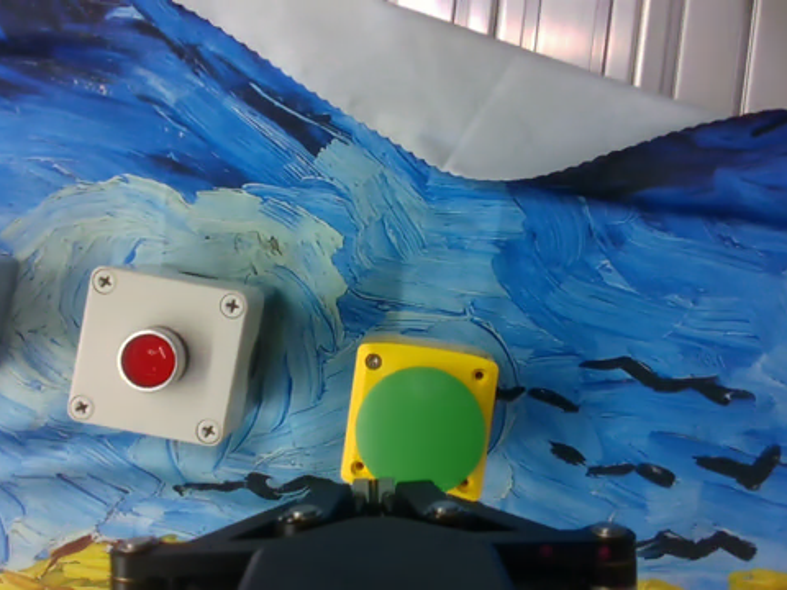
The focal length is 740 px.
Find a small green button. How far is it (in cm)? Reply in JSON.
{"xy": [420, 418], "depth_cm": 33.7}
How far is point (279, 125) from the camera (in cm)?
41.5
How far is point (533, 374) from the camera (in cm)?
41.7
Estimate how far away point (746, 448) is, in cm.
41.8
